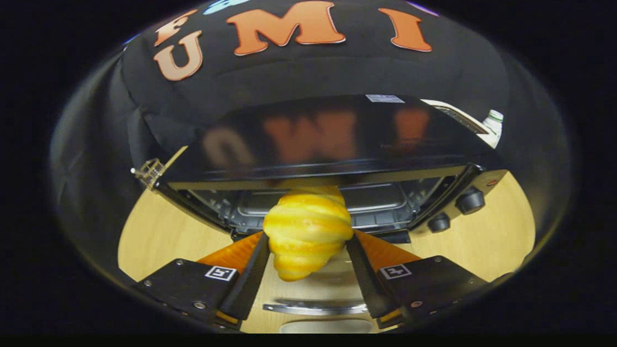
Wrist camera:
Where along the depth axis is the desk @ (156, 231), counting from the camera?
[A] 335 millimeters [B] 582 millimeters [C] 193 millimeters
[C] 193 millimeters
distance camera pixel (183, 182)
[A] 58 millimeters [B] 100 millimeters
[B] 100 millimeters
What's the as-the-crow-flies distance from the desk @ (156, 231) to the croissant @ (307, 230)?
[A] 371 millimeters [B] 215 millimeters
[A] 371 millimeters
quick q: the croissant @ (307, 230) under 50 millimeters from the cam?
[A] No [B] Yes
[A] No
